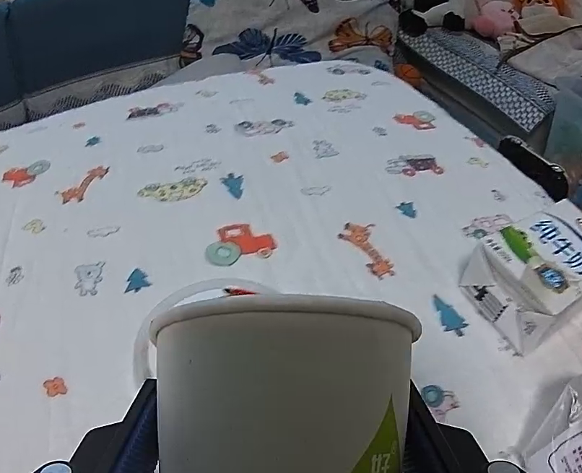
[INFO] the spot at (563, 234) z distance from camera: 25 cm
[INFO] the spot at (427, 43) depth value: 118 cm
[INFO] the spot at (427, 43) to the spot at (563, 234) dist: 111 cm
[INFO] the spot at (550, 344) depth: 24 cm
[INFO] foreground pick, the spot at (284, 278) vs the spot at (403, 194): the spot at (284, 278)
